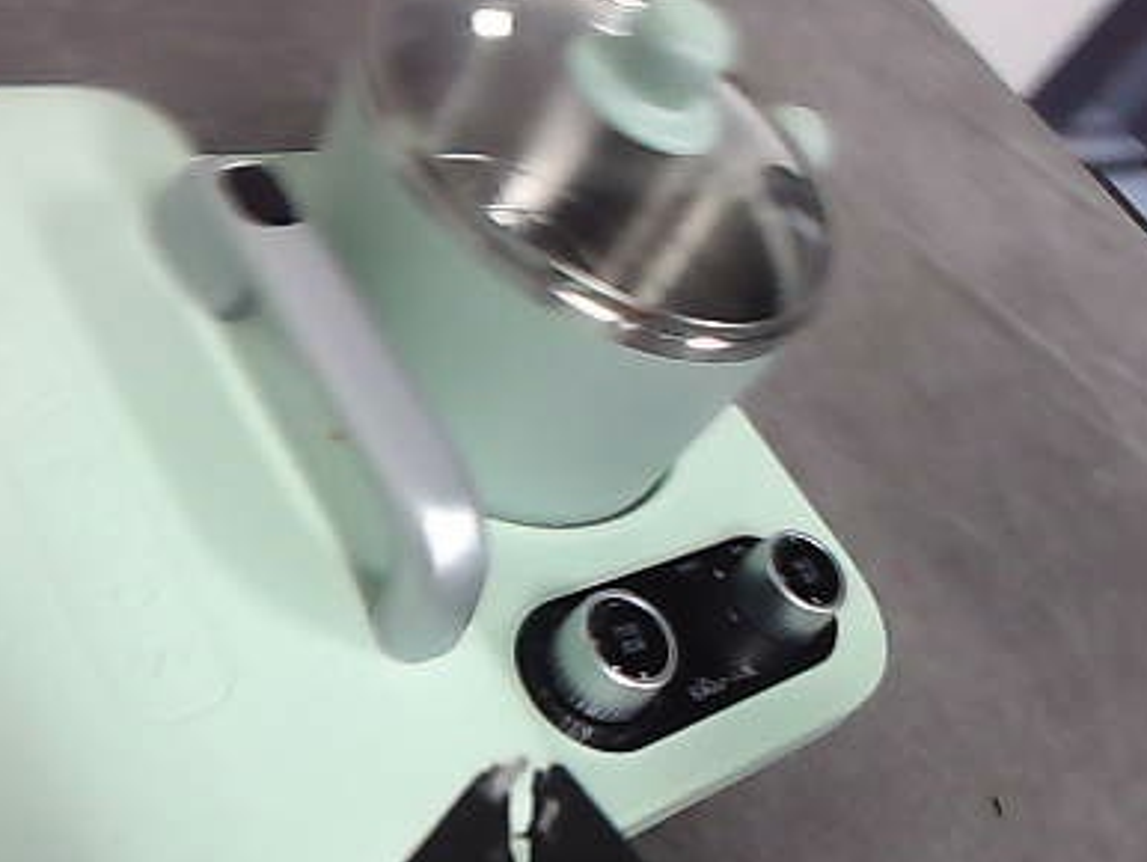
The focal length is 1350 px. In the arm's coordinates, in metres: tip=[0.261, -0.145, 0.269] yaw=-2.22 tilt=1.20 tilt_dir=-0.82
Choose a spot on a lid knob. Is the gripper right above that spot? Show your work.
Lid knob: pixel (649, 78)
Spot straight below the gripper: below the picture
Error right in the picture ≈ 0.059 m
Error up in the picture ≈ 0.277 m
Picture right, in the arm's axes = (cos(yaw), sin(yaw)) = (cos(-2.22), sin(-2.22)) = (-0.605, -0.797)
Picture up, in the arm's axes = (-sin(yaw), cos(yaw)) = (0.797, -0.605)
Move = error right × picture right + error up × picture up = 0.059 × (-0.605, -0.797) + 0.277 × (0.797, -0.605) = (0.185, -0.215) m
Target = tip + move = (0.261, -0.145) + (0.185, -0.215) = (0.446, -0.360) m
Length of the move = √(0.185² + (-0.215)²) = 0.284 m
Lined up (within 0.02 m)? 0.284 ≥ 0.02, so no
